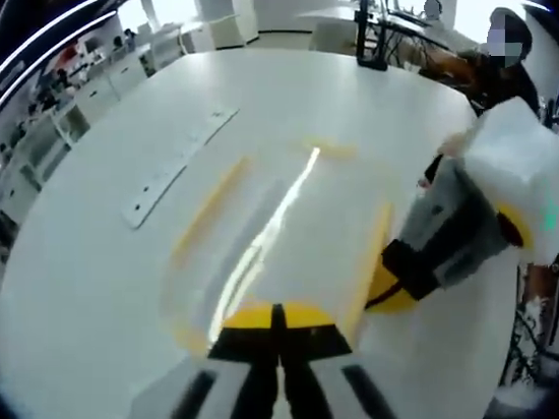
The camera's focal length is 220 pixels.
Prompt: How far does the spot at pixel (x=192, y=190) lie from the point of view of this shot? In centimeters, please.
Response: 28.8 centimeters.

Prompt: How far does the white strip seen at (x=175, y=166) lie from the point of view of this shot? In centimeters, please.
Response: 32.1 centimeters.

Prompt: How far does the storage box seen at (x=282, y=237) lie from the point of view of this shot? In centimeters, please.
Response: 23.8 centimeters.

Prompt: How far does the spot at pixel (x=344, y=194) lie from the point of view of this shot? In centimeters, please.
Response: 26.2 centimeters.

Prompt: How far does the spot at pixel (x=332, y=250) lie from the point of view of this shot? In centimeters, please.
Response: 22.4 centimeters.

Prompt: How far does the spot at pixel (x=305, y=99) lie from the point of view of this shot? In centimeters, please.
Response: 39.6 centimeters.

